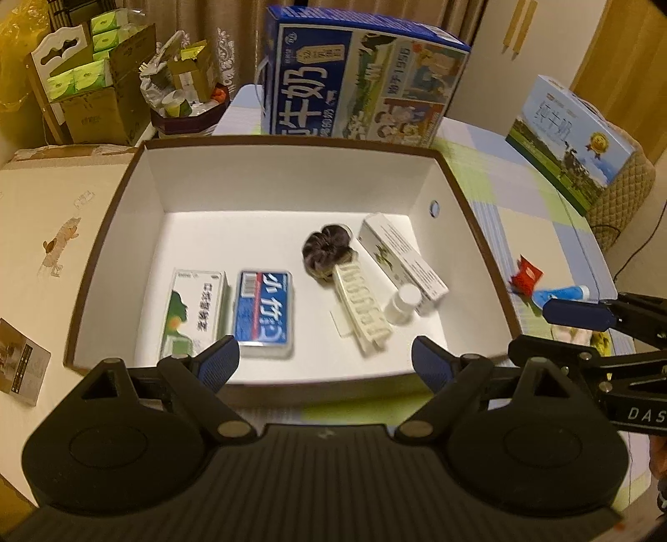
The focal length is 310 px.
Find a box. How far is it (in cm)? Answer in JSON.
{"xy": [344, 74], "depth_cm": 34.8}
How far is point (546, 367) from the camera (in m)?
0.075
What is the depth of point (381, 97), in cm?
39.2
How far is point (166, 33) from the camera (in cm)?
110.7
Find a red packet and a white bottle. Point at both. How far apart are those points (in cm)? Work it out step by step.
Red packet: pixel (524, 281), depth ≈ 36.9 cm
White bottle: pixel (401, 305), depth ≈ 30.2 cm
Gap in the image plane ≈ 20.1 cm
Depth gap = 36.9 - 30.2 = 6.7 cm
Total distance = √(gap in the image plane² + depth gap²) = √(20.1² + 6.7²) = 21.2 cm
